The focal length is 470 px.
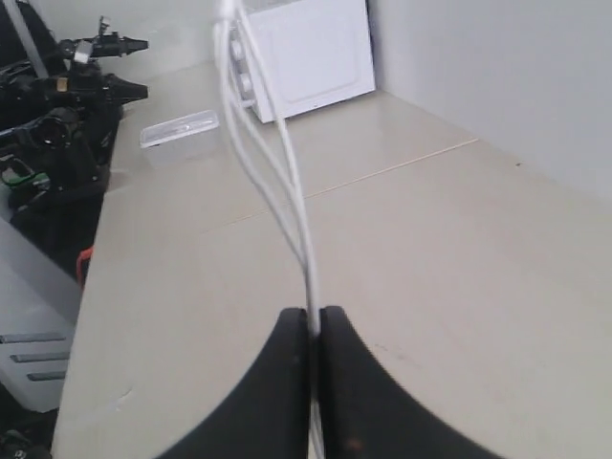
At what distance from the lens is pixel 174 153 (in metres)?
1.09

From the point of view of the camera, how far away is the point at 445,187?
0.74 meters

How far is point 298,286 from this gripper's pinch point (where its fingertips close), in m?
0.50

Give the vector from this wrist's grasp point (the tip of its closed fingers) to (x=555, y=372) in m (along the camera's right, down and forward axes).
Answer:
(0.229, 0.112, 0.318)

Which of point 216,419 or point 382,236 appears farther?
point 382,236

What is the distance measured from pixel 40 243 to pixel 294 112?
0.77 metres

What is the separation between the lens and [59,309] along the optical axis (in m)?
1.38

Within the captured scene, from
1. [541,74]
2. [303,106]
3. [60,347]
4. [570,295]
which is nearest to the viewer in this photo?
[570,295]

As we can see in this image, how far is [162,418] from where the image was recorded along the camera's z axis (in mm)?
488

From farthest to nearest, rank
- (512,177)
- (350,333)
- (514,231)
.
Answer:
(512,177)
(514,231)
(350,333)

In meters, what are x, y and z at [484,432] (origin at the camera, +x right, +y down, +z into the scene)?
(0.152, 0.186, 0.404)

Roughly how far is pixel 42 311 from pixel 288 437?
1.52m

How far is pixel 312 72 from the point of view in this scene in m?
1.13

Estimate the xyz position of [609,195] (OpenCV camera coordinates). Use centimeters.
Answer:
(39.3, -2.4, 61.4)

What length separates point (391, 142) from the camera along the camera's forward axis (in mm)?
921

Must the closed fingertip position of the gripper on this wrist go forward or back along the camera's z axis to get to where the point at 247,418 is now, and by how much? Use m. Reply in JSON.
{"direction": "back", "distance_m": 0.049}

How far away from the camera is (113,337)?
618mm

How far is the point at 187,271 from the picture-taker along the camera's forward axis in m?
0.71

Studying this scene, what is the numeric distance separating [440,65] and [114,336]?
0.74 meters

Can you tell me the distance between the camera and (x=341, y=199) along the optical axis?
30.69 inches

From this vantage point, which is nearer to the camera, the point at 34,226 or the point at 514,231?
the point at 514,231

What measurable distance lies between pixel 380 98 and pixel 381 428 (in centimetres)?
112.8

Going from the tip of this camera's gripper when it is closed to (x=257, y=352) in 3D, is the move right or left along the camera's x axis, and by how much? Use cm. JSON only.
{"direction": "left", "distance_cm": 5.5}

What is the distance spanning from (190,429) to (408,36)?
0.85m

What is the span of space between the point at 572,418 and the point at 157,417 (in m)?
0.39

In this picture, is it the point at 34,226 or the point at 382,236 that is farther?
the point at 34,226

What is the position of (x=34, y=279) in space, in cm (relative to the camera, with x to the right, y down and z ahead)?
(-75.1, 18.3, 132.5)
